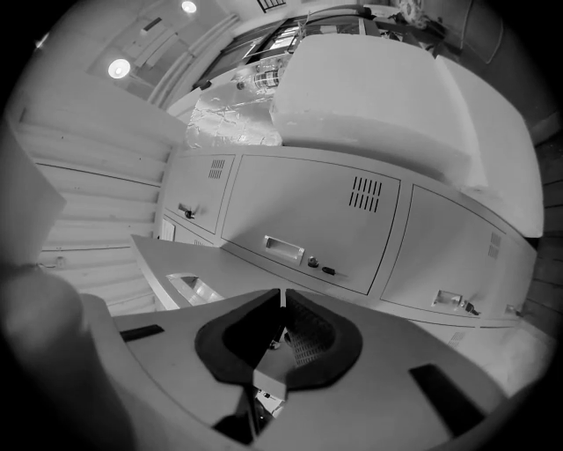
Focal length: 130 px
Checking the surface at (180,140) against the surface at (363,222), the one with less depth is the surface at (363,222).
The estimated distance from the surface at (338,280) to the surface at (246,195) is 31.1 centimeters.
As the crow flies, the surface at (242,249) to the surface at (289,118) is 35.7 centimeters.
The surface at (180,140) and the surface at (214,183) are 132.5 centimeters apart.
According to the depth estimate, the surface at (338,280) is 26.5 centimeters from the camera.
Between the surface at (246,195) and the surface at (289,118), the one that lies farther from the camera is the surface at (246,195).
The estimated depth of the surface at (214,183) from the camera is 40.2 centimeters.
